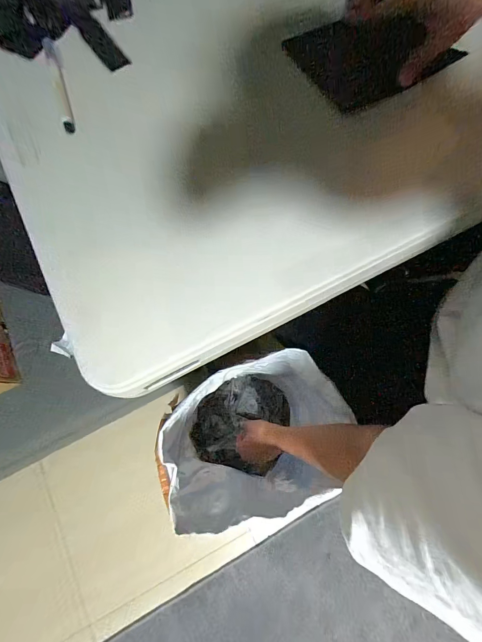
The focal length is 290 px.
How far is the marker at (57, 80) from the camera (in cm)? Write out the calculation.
Opposite edges: (47, 37), (73, 134)
Real size parallel to the image plane ~ 11.3 cm
Size in the image = sqrt((73 - 47)**2 + (134 - 37)**2) = 100 px
Distance = focal length * real size / size in the image = 290 * 11.3 / 100 = 32.8 cm
